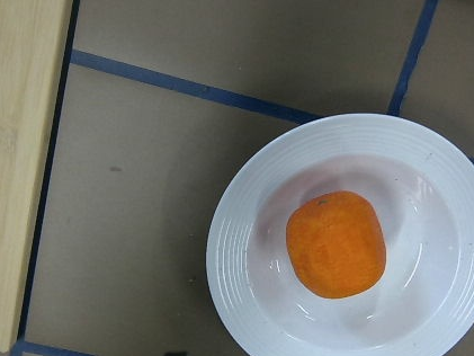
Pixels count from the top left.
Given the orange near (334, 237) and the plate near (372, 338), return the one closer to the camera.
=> the orange
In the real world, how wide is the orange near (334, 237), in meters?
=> 0.069 meters
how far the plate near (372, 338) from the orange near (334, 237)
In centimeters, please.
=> 12.8 centimeters
